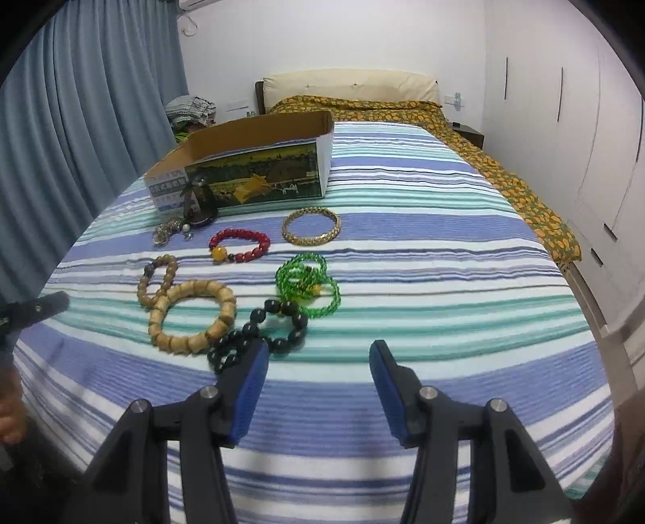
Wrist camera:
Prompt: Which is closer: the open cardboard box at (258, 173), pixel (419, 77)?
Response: The open cardboard box at (258, 173), it seems.

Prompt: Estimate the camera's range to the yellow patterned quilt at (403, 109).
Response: The camera is 1722 millimetres from the yellow patterned quilt at (403, 109).

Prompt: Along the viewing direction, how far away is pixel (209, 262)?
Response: That's 257 millimetres.

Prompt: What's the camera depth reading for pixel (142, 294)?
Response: I'd estimate 224 millimetres.

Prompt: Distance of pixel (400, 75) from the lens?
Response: Roughly 1612 millimetres.

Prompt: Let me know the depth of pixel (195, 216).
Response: The camera is 306 millimetres from pixel (195, 216).

